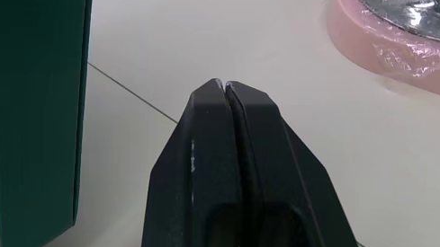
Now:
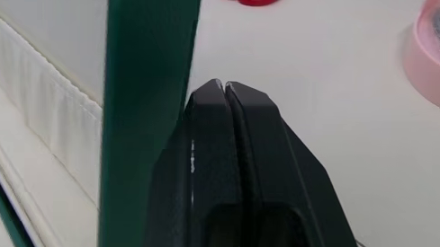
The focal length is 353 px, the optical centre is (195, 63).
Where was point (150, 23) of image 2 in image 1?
moved
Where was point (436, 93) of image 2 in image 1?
[355, 52]
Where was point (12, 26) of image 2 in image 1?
out of view
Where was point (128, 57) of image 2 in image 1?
moved
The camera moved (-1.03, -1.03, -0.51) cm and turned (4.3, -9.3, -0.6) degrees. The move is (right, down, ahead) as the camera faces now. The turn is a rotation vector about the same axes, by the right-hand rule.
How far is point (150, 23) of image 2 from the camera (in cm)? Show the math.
In image 1: it moved, so can't triangulate
Estimated depth: about 8.2 cm
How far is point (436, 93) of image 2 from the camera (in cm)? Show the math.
In image 1: (355, 52)
Lens distortion: too large to triangulate
Estimated depth: about 27.2 cm
